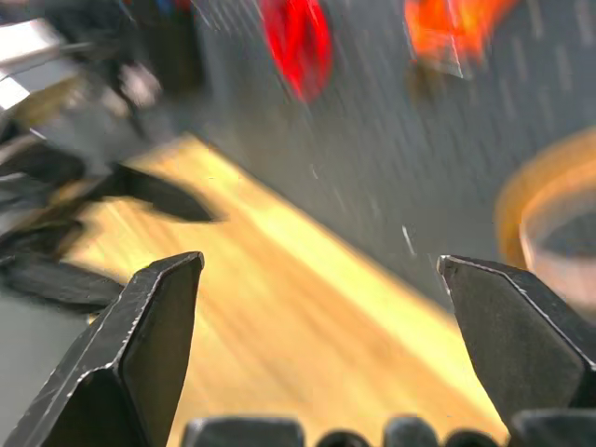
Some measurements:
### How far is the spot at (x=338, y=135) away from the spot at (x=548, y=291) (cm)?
33.3 centimetres.

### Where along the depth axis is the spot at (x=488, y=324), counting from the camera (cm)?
8.2 centimetres.

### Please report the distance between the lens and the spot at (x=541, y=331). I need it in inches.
2.6 inches.

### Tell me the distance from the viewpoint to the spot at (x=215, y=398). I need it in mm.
325 millimetres.

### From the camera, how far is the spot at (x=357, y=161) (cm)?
38.8 centimetres.

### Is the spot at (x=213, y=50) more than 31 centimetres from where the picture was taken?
Yes.

